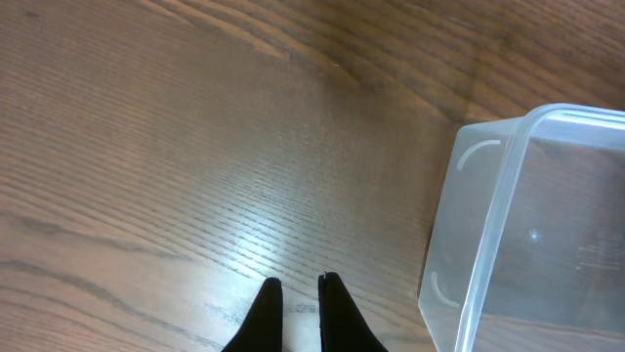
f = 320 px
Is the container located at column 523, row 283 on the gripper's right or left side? Right, judging by the image.
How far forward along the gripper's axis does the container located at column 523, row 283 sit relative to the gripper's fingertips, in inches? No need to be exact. About 5 inches along the axis.
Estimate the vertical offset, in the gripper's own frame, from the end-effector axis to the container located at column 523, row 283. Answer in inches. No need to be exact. Shift 5 inches down.
